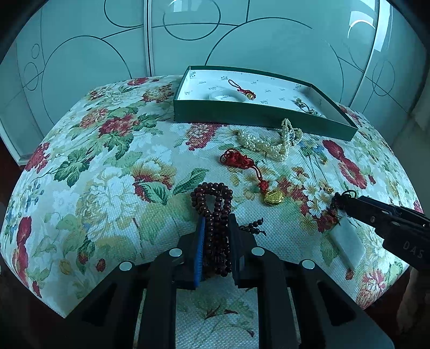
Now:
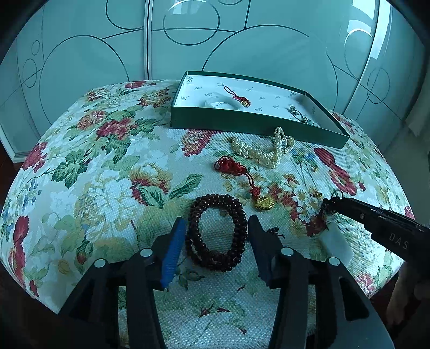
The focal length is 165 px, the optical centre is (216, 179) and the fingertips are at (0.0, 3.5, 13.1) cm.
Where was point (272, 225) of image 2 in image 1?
[282, 221]
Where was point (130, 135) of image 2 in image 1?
[133, 131]
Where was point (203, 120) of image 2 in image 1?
[208, 114]
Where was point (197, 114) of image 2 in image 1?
[201, 107]
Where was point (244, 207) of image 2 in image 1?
[252, 202]
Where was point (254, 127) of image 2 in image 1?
[260, 119]
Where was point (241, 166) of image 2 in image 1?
[248, 159]
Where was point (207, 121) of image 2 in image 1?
[211, 114]
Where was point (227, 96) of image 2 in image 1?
[232, 89]
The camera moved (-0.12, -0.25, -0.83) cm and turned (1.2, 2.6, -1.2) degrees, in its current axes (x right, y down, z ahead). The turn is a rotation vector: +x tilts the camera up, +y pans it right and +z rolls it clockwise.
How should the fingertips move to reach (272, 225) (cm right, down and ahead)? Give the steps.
Match in image 1: (282, 221)
Lens distortion: small
Corrected for the turn = (282, 221) rotated by (-1.2, -2.6, 1.2) degrees = (273, 225)
Disparity in x = 273 - 272 = 1 px, too small to triangulate
Depth ≈ 14.9 cm
Right of the camera ≈ 5.4 cm
Down from the camera ≈ 4.4 cm
Offset = (right, down, depth) - fingertips = (5.4, 4.4, 14.9) - (0.0, 3.5, 13.1) = (5.4, 0.9, 1.8) cm
Between the fingers? no
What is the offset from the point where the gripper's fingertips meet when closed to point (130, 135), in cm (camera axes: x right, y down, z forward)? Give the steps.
Match in image 1: (133, 131)
Lens distortion: too large to triangulate
Depth ≈ 20.7 cm
Right of the camera ≈ -12.3 cm
Down from the camera ≈ -6.4 cm
Offset = (right, down, depth) - fingertips = (-12.3, -6.4, 20.7) - (0.0, 3.5, 13.1) = (-12.3, -9.9, 7.6) cm
Between the fingers? no
